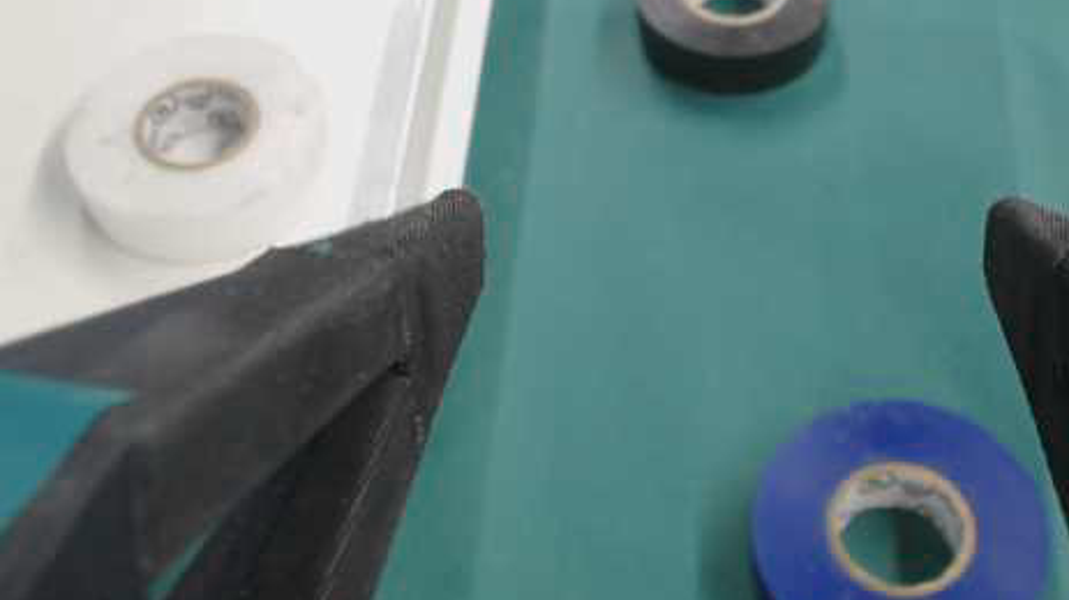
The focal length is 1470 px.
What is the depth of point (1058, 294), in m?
0.14
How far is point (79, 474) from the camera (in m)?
0.09
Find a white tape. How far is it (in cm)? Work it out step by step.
Location: (197, 144)
Edge pixels: (65, 150), (322, 150)
Size in the image = 322 - 65 = 257 px
Real size ~ 7.5 cm
Depth = focal length * real size / size in the image = 1470 * 7.5 / 257 = 42.9 cm
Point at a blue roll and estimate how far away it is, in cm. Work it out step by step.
Location: (910, 455)
Edge pixels: (751, 535), (1047, 535)
Size in the image = 1047 - 751 = 296 px
Real size ~ 7.4 cm
Depth = focal length * real size / size in the image = 1470 * 7.4 / 296 = 36.8 cm
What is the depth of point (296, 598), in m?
0.12
